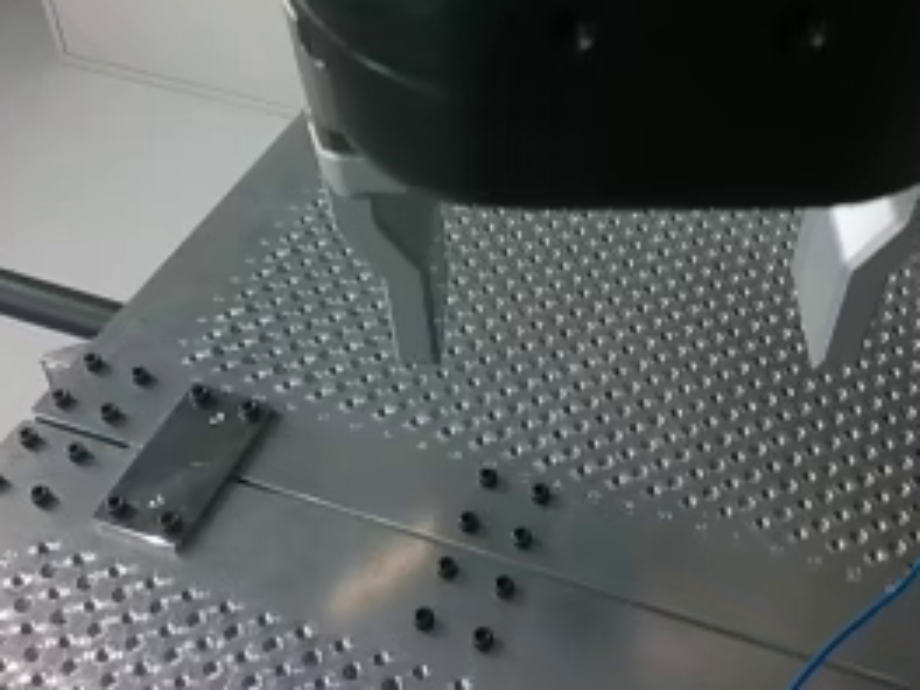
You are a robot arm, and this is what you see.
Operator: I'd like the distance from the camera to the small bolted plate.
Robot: 545 mm
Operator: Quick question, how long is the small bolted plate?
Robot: 96 mm
